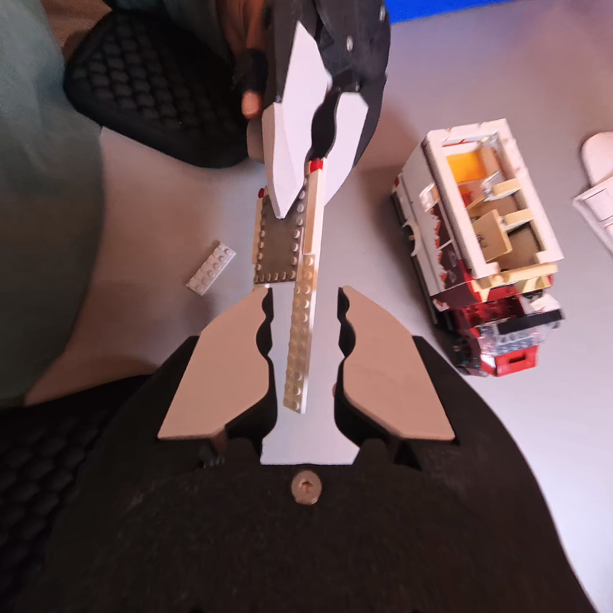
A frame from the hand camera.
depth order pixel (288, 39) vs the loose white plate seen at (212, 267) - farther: loose white plate seen at (212, 267)
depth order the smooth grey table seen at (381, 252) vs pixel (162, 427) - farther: smooth grey table seen at (381, 252)
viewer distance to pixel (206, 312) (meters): 0.218
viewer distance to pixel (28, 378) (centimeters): 19.2
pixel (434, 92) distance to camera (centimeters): 27.5
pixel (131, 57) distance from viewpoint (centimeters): 23.2
